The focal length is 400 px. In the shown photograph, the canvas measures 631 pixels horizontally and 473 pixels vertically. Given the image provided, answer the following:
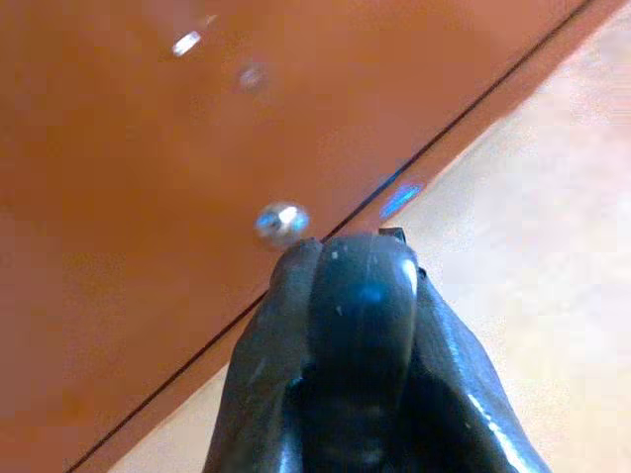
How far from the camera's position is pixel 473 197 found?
1.742ft

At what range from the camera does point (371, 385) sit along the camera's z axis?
0.199 feet

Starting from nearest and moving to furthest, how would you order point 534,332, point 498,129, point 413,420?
point 413,420, point 534,332, point 498,129

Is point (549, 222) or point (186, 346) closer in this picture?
point (549, 222)

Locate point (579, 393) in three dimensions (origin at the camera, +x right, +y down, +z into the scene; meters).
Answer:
(0.310, 0.184, 0.469)

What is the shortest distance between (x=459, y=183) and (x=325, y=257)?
518 mm

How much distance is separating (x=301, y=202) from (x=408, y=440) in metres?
0.530

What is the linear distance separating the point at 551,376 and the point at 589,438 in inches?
2.98

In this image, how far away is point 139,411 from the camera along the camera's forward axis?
0.624 m

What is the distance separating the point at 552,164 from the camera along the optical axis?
511mm

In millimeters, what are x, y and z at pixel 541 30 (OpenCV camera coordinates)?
(317, -290, 556)

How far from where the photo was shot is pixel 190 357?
0.609 meters

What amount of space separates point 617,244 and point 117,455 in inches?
29.86

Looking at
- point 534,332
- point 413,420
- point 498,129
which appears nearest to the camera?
point 413,420

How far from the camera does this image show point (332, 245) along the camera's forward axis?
7.0cm

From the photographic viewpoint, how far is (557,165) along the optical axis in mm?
509

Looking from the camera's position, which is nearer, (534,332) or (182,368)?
(534,332)

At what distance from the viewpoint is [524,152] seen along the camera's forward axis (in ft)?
1.716

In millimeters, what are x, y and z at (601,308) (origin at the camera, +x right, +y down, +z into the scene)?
(340, 85, 475)

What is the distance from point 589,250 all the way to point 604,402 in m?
0.175

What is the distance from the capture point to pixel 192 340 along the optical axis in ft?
1.997

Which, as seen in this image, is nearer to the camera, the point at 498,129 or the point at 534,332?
the point at 534,332

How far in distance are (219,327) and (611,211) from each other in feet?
1.782
